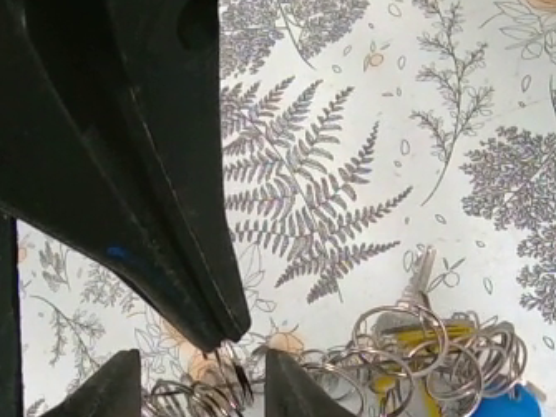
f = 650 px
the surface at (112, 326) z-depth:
13.5 inches
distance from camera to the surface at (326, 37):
15.0 inches
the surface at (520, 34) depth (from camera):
13.1 inches
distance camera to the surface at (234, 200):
13.8 inches
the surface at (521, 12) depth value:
13.3 inches
